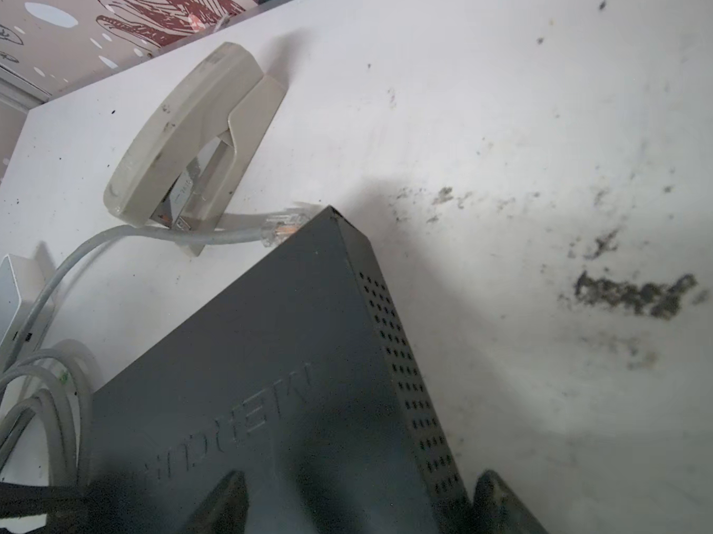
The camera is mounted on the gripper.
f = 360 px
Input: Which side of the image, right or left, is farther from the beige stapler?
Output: right
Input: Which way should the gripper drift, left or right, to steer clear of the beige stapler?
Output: right
